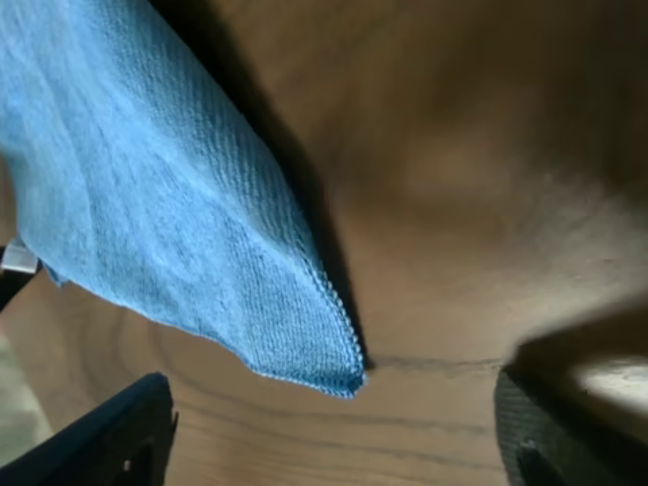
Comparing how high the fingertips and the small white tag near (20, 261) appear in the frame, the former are lower.
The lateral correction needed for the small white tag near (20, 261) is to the left.
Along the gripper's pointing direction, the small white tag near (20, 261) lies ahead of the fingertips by 19.5 cm.
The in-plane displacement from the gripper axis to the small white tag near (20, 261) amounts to 21.2 cm left and 6.7 cm down.
